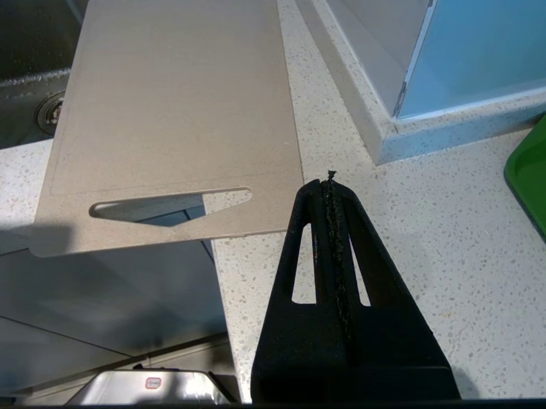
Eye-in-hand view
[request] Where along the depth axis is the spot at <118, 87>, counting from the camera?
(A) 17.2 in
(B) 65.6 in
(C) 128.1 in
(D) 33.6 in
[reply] A
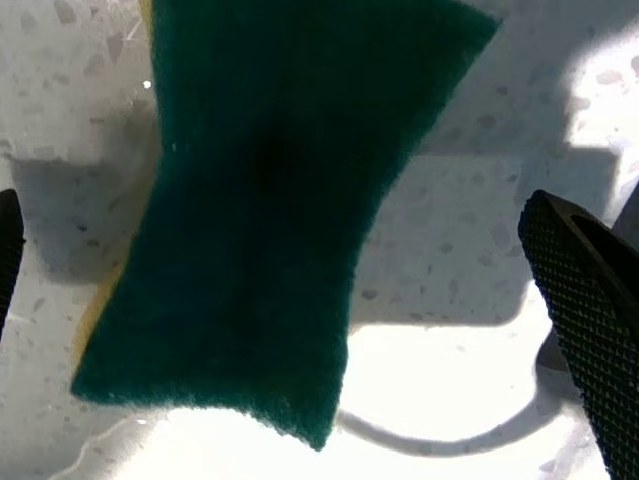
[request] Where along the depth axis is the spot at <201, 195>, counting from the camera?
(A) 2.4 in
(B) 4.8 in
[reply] B
